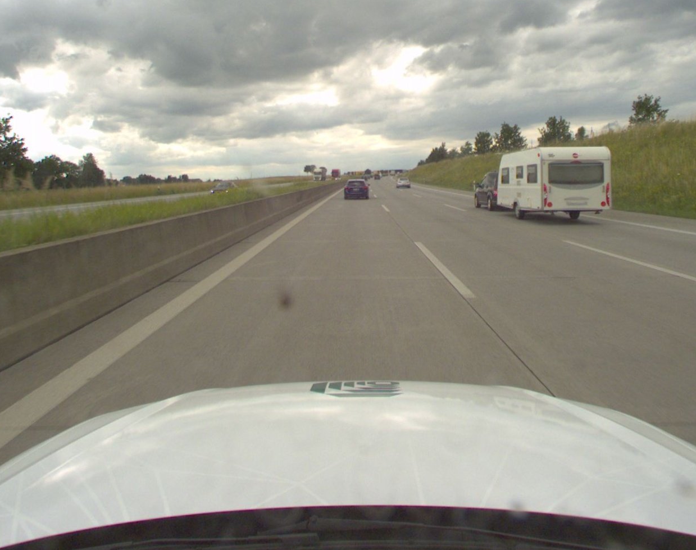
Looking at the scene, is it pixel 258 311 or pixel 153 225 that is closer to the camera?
pixel 258 311

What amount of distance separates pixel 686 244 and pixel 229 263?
9.69 m

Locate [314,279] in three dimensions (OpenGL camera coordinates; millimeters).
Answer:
(-502, -36, -8339)

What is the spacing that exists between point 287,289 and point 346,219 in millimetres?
12440

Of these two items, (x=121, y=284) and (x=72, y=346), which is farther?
(x=121, y=284)

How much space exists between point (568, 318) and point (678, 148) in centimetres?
3376

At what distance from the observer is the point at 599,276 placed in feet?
27.5

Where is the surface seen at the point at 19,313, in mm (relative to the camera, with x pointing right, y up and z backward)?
(-2956, -316, -5039)

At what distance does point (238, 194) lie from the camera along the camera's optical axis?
633 inches

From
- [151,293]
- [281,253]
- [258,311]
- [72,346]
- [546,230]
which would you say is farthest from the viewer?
[546,230]

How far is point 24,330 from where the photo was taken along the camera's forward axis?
501 cm

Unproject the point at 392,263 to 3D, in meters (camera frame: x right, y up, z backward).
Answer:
(0.79, 0.24, -9.78)

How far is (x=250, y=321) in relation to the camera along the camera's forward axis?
6.11m

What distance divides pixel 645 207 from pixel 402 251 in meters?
16.9

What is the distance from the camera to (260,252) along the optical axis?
11563 mm

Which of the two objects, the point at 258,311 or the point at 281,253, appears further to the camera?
the point at 281,253

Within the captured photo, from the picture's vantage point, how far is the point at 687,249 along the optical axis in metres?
11.2

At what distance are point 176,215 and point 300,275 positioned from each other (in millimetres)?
2812

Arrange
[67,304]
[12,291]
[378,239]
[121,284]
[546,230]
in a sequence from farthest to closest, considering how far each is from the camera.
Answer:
1. [546,230]
2. [378,239]
3. [121,284]
4. [67,304]
5. [12,291]

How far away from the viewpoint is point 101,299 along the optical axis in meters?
6.42

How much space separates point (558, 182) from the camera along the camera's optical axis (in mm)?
15877

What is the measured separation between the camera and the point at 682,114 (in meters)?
39.4

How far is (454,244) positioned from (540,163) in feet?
20.9
